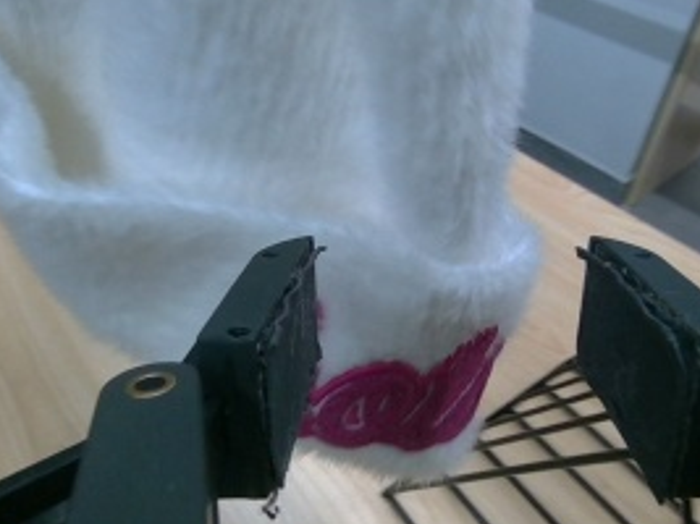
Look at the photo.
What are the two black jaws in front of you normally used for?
Gripping and holding objects

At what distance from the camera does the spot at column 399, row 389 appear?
5.5 inches

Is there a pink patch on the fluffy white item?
Yes, near its lower edge

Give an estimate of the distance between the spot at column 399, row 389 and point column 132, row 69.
4.2 inches

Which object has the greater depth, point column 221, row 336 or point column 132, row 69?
Point column 132, row 69

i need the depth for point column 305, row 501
12.1 inches

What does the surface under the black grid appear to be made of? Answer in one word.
Wood

